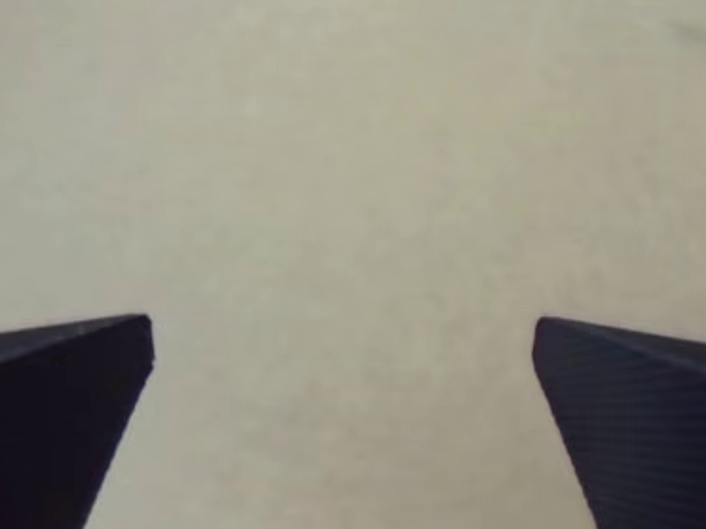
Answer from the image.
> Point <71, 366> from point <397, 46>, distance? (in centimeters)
29.7 cm
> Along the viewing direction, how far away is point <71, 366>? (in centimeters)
8.2 cm
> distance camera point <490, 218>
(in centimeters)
29.2 cm
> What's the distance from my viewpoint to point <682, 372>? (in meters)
0.070 m
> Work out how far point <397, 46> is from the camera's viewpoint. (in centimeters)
34.0 cm
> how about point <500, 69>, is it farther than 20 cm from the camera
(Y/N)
Y
